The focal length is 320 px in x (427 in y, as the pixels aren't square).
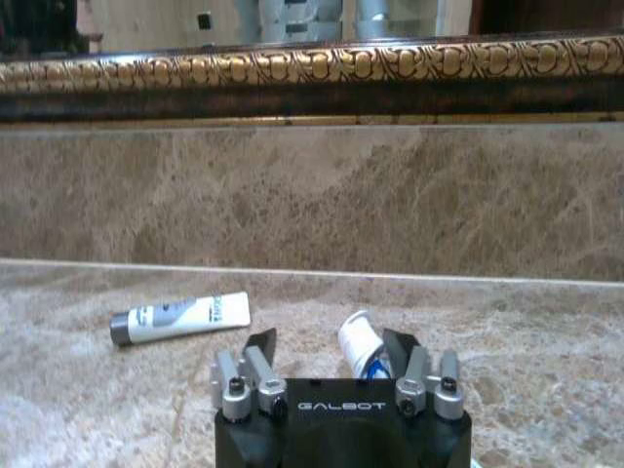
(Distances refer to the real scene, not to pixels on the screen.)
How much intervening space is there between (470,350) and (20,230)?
518 millimetres

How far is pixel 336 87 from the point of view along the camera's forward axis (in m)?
0.299

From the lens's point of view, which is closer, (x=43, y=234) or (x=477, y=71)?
(x=477, y=71)

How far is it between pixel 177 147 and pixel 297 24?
85.2 centimetres

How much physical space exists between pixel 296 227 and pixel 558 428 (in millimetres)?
252

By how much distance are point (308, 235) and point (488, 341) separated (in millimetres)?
189

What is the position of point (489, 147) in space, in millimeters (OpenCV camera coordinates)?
(169, -67, 305)

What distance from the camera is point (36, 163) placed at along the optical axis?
1.202 feet

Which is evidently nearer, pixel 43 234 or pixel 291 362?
pixel 291 362

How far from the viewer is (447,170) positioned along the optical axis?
0.315 meters

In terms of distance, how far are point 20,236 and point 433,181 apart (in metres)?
0.497

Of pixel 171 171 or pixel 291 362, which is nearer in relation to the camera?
pixel 291 362

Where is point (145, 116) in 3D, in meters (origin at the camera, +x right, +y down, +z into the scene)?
(-0.180, -0.099, 0.337)

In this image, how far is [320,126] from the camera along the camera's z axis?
31.9cm

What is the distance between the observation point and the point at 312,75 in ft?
0.970

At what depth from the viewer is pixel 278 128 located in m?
0.324

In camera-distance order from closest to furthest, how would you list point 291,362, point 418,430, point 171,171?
point 418,430, point 291,362, point 171,171

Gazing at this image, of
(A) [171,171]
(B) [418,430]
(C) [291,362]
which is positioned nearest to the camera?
(B) [418,430]

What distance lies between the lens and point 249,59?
298 mm

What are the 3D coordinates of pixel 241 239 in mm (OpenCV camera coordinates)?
(-84, 0, 362)

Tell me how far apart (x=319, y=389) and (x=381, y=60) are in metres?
0.231

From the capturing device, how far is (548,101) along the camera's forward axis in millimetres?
287

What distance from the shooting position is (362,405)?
0.125m
